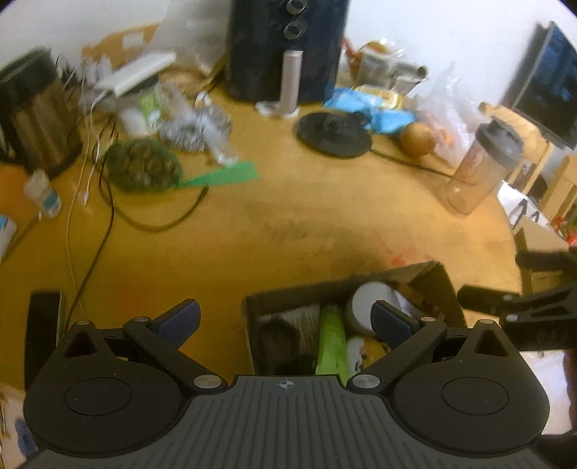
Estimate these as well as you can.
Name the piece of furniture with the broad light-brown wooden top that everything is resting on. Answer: a table
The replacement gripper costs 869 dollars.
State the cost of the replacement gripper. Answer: The replacement gripper costs 869 dollars.
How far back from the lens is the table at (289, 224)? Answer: About 350 millimetres
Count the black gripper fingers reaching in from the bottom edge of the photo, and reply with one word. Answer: Two
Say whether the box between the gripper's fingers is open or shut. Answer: open
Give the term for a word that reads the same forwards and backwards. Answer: A word that reads the same forwards and backwards is called a palindrome.
